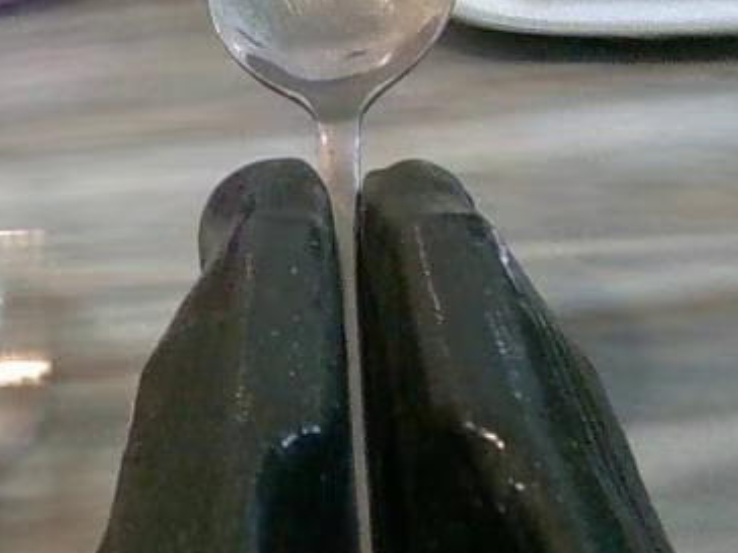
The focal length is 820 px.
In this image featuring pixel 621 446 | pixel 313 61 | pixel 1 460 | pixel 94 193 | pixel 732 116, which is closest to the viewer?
pixel 621 446

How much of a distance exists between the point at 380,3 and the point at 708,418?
0.426 feet

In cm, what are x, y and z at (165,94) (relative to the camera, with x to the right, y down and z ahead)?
(-9.3, -8.3, 36.5)

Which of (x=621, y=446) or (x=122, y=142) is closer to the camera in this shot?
(x=621, y=446)

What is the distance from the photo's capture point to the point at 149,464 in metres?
0.062

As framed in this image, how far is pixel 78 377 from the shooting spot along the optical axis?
0.207 metres

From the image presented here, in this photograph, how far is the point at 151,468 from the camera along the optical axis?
6.2 centimetres

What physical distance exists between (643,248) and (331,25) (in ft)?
0.539

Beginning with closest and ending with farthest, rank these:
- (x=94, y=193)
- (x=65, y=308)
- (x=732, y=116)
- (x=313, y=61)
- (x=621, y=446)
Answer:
(x=621, y=446), (x=313, y=61), (x=65, y=308), (x=94, y=193), (x=732, y=116)

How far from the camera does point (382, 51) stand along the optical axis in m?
0.119

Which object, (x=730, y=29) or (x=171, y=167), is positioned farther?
(x=730, y=29)

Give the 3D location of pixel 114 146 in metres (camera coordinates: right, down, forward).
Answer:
(-0.103, -0.052, 0.321)

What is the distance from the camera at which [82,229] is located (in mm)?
266

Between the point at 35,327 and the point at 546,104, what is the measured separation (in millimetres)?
225

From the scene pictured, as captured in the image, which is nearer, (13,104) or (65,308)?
(65,308)

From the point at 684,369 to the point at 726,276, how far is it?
4.6 centimetres

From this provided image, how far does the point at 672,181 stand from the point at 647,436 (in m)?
0.124

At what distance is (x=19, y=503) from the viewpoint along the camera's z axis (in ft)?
0.576

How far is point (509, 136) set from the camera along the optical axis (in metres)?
0.322

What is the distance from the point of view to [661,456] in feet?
0.618

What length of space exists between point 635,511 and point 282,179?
5.7 cm

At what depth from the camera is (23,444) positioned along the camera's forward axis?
0.618ft

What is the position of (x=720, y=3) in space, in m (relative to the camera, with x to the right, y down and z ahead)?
(0.152, -0.119, 0.363)
